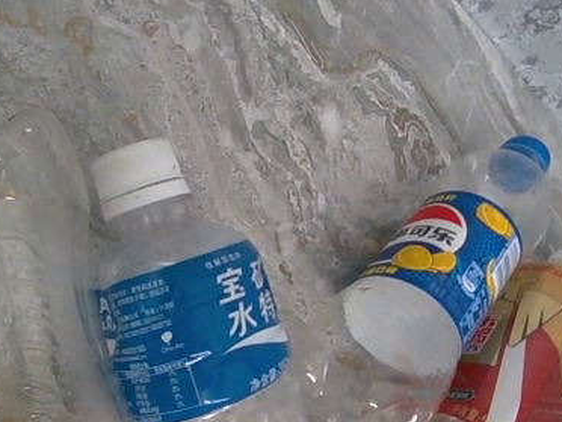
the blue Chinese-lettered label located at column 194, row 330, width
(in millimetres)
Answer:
Approx. 56 mm
